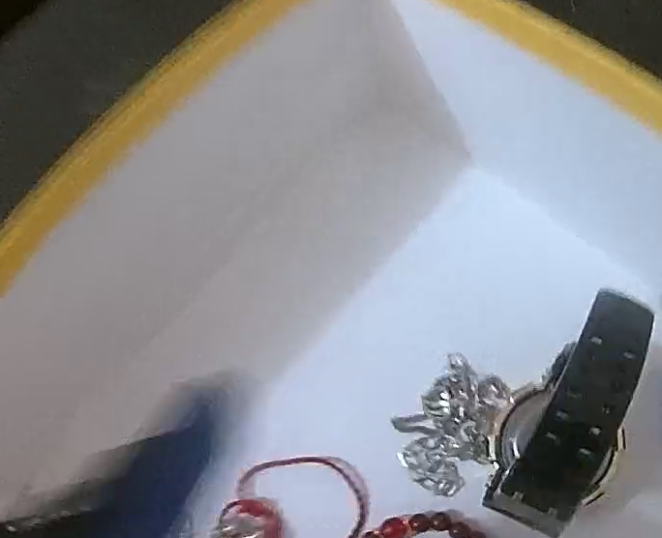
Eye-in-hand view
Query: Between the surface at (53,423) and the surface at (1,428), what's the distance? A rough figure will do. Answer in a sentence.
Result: That's roughly 30 mm.
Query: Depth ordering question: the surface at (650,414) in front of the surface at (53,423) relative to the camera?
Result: yep
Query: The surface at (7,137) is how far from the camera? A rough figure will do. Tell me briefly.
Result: Depth: 345 mm.
